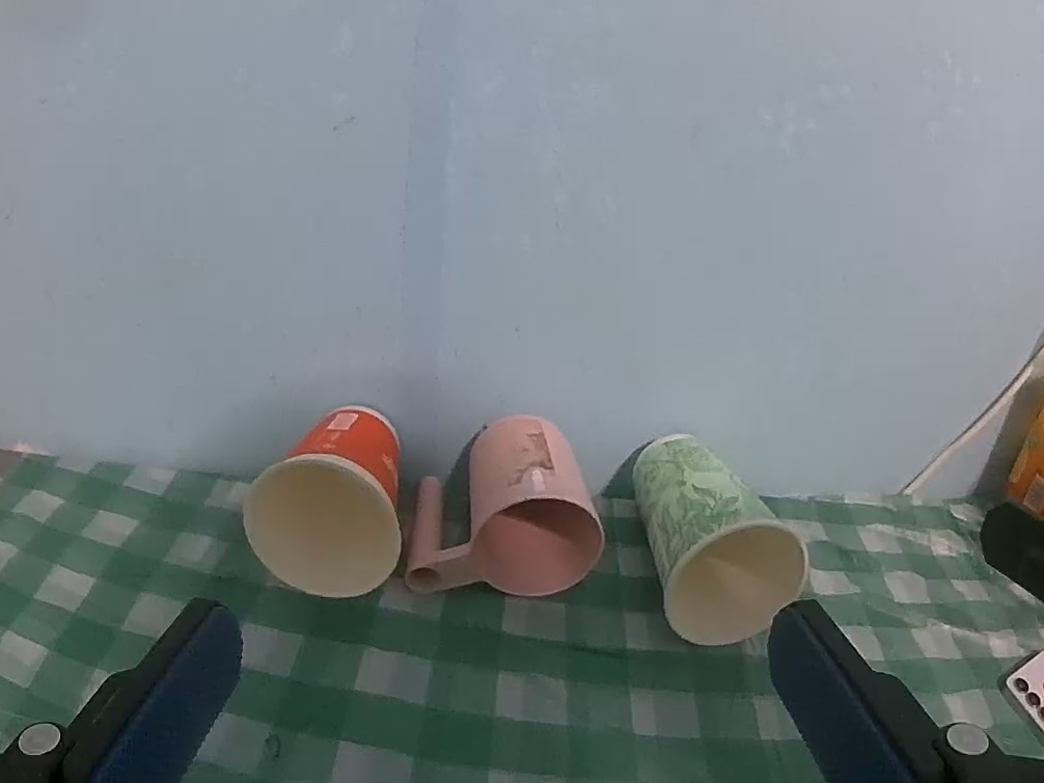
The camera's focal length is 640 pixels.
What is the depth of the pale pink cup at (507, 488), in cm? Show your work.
True size ≈ 11.1 cm
Opposite edges: (503, 591), (511, 417)
Apparent size = √((511 − 503)² + (591 − 417)²) = 174 px
Depth = focal length × true size / apparent size = 640 × 11.1 / 174 = 40.8 cm
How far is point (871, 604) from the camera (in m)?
0.379
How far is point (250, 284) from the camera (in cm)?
38.0
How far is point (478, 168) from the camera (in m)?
0.353
